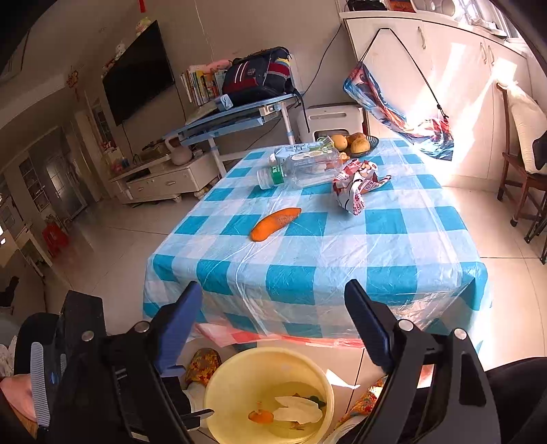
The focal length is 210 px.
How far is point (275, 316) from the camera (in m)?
0.274
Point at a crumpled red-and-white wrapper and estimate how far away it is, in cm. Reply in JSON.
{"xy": [357, 190], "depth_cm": 25.9}
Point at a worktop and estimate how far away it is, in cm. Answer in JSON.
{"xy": [386, 239], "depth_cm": 22.7}
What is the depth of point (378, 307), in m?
0.081
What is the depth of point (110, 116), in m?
1.834
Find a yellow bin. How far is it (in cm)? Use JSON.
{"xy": [270, 393], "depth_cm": 42.5}
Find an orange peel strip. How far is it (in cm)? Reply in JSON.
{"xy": [275, 224], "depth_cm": 29.9}
